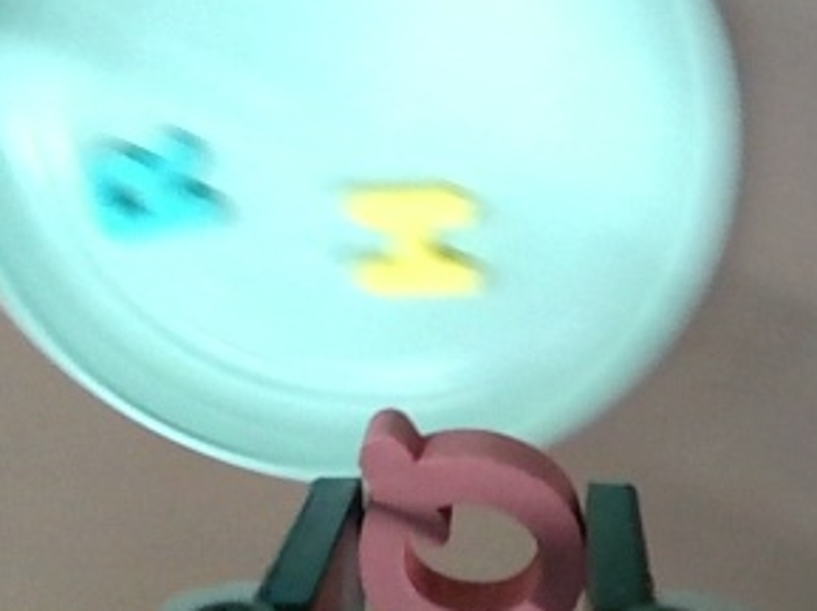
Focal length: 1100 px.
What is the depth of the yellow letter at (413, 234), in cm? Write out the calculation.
Real span ≈ 3.2 cm
Opposite edges: (410, 181), (417, 297)
Span in pixels = sqrt((417 - 410)^2 + (297 - 181)^2) = 116 px
Depth = focal length * real span / span in pixels = 1100 * 3.2 / 116 = 30.3 cm
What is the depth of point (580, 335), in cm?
29.6
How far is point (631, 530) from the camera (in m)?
0.144
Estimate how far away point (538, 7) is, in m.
0.277
